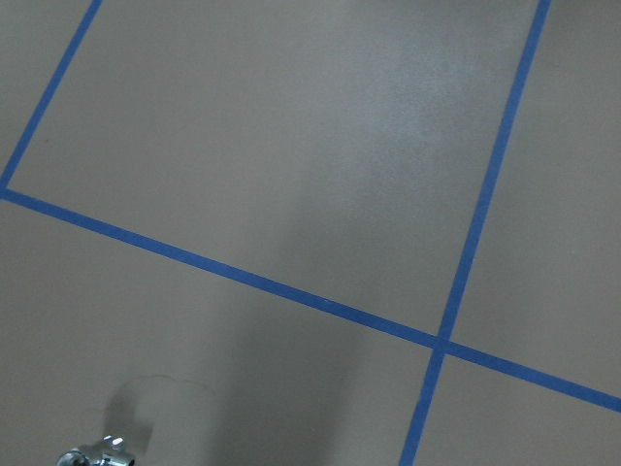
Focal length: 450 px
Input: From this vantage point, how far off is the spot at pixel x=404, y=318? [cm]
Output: Estimated at 35.9 cm.
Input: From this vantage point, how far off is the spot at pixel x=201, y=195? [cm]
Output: Estimated at 38.2 cm.
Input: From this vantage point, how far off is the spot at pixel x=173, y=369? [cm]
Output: Estimated at 35.5 cm.
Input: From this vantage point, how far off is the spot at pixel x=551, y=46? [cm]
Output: Estimated at 40.0 cm.
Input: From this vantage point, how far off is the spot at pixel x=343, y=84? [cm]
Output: Estimated at 39.8 cm.
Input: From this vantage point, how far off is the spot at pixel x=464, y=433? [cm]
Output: Estimated at 34.1 cm.
